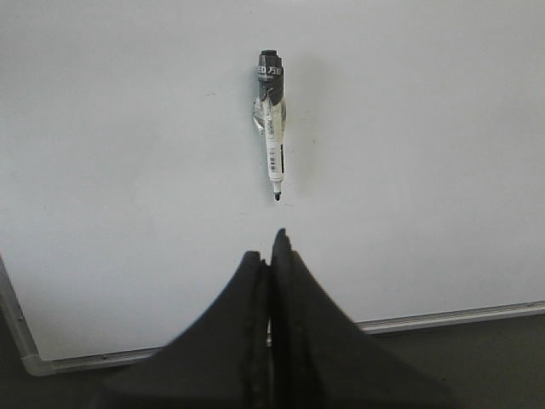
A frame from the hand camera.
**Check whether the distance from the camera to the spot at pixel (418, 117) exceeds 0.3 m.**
Yes

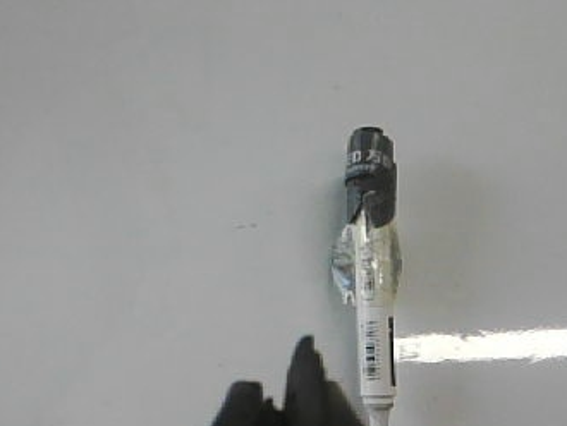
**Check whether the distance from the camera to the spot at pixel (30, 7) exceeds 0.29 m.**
Yes

